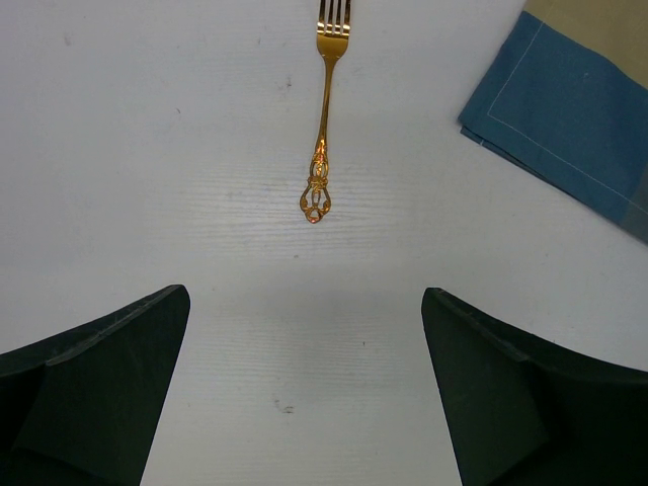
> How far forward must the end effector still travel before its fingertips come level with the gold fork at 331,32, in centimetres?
26.7 cm
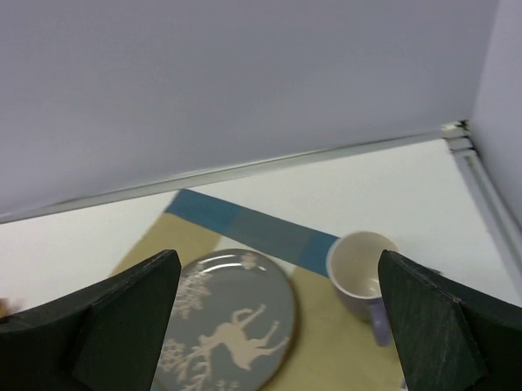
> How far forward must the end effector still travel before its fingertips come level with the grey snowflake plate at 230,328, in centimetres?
9.8 cm
